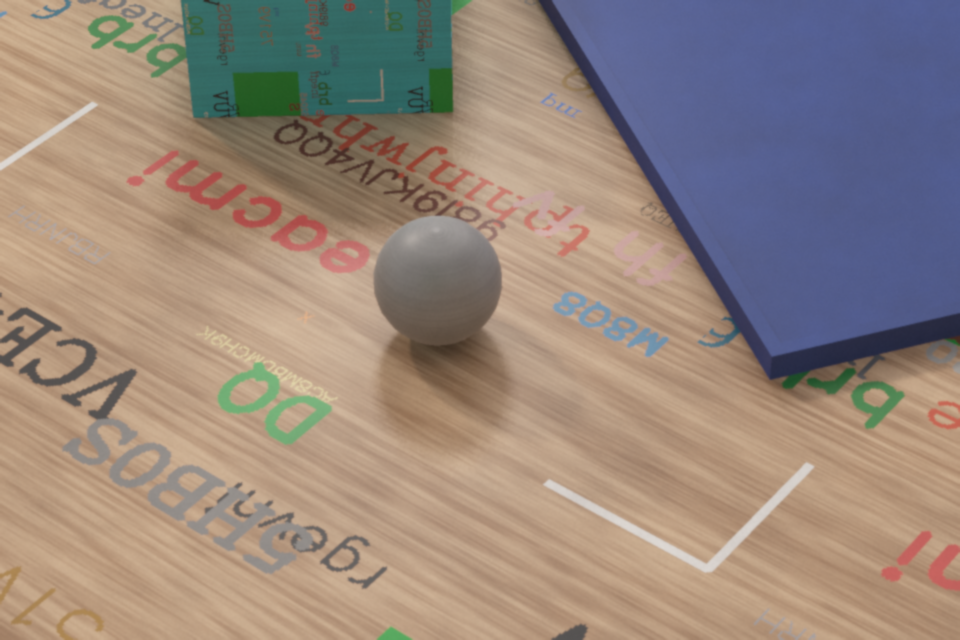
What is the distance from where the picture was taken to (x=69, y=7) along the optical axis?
1.008m

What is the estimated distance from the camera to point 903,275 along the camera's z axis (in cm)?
87.5

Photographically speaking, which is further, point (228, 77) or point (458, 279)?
point (228, 77)

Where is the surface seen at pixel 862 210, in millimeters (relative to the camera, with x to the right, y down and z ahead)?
(135, -39, 902)

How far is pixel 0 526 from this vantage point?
0.794 metres

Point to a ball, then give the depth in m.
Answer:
(437, 280), 0.826 m

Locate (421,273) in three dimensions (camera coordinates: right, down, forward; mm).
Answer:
(-19, -15, 826)

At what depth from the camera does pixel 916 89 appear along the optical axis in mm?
955

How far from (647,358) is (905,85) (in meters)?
0.180

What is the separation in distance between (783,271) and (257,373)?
0.184 metres

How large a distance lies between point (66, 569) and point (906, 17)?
0.408m

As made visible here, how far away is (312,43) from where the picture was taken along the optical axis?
0.930 m

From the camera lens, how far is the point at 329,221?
0.906 metres

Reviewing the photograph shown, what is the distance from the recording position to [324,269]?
886 mm

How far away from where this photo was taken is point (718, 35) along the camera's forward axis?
98.3cm

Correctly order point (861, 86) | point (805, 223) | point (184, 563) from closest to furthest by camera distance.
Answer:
point (184, 563) → point (805, 223) → point (861, 86)

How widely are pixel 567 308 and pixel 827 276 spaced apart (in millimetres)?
90

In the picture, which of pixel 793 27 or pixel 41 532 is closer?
pixel 41 532
